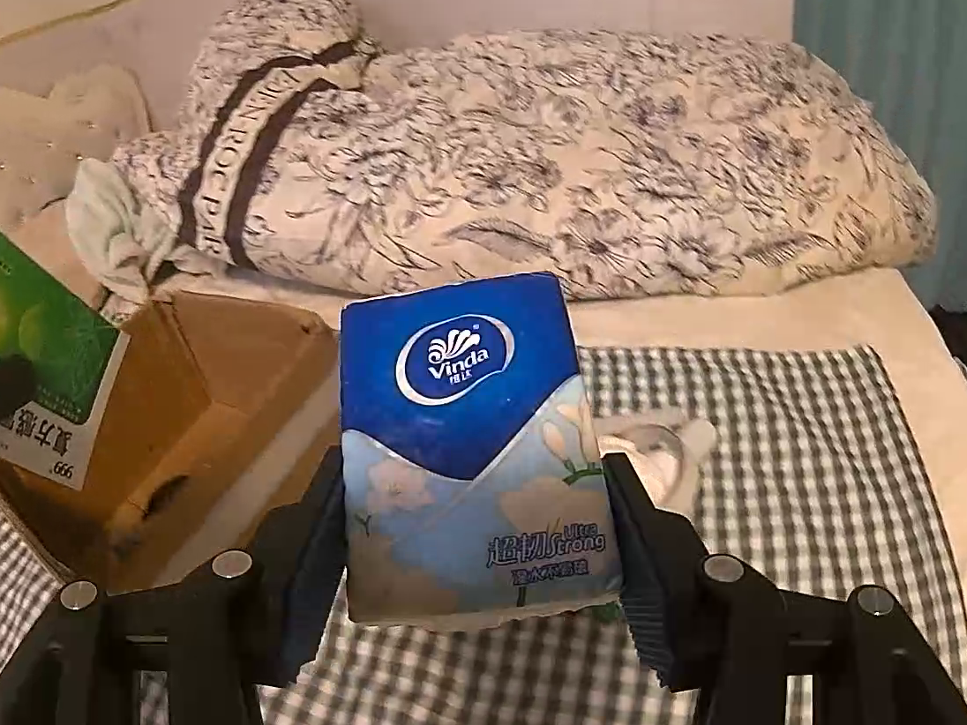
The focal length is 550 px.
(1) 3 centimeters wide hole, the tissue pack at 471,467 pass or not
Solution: Nope
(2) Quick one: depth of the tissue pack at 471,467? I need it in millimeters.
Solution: About 101 millimeters
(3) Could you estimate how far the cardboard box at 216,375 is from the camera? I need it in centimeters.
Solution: About 52.9 centimeters
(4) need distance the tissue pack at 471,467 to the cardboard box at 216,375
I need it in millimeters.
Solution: About 511 millimeters
